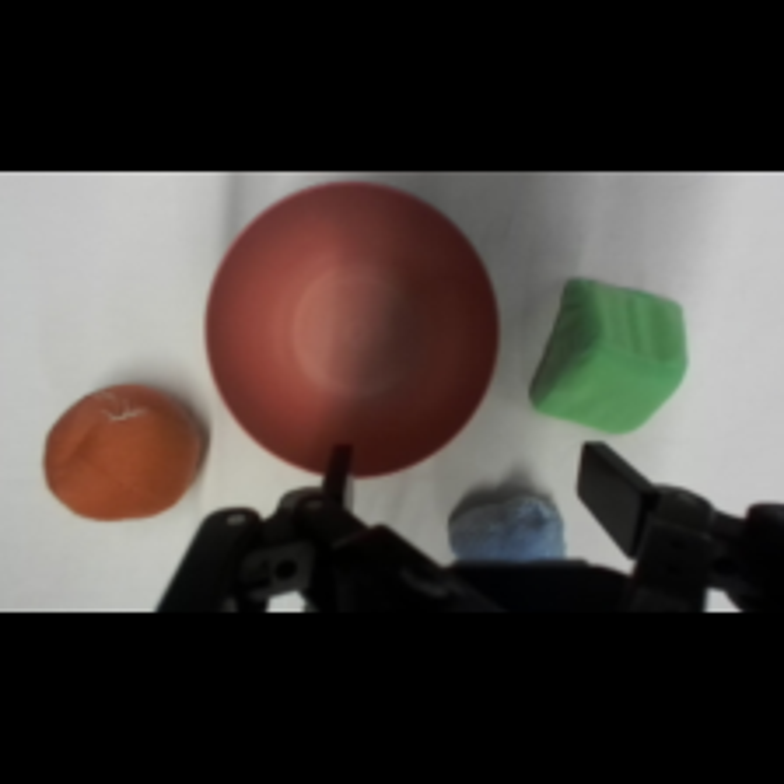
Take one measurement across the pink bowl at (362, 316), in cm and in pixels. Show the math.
Actual span ~ 17.5 cm
Edge pixels: (208, 330), (498, 330)
Span in pixels = 498 - 208 = 290 px
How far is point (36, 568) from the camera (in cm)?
34.2
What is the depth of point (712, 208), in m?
0.294
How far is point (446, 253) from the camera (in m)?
0.263
